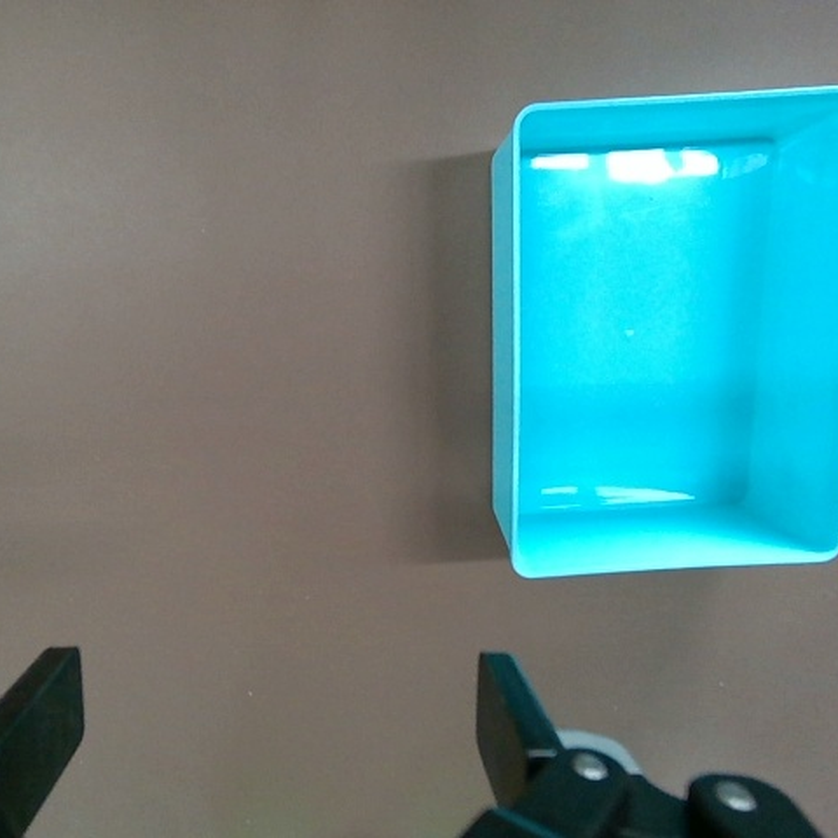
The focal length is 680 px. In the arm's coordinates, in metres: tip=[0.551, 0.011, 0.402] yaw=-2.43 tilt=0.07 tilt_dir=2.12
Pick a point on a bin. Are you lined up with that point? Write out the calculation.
Bin: pixel (508, 350)
Going straight down, the gripper lands at: (318, 402)
Offset right in the picture ≈ 0.140 m
Offset up in the picture ≈ 0.046 m
Picture right, in the arm's axes = (cos(yaw), sin(yaw)) = (cos(-2.43), sin(-2.43)) = (-0.757, -0.653)
Picture up, in the arm's axes = (-sin(yaw), cos(yaw)) = (0.653, -0.757)
Move = offset right * picture right + offset up * picture up = 0.140 * (-0.757, -0.653) + 0.046 * (0.653, -0.757) = (-0.076, -0.126) m
Target = tip + move = (0.551, 0.011) + (-0.076, -0.126) = (0.475, -0.115) m
Length of the move = sqrt((-0.076)^2 + (-0.126)^2) = 0.147 m
Lined up (within 0.02 m)? 0.147 >= 0.02, so no
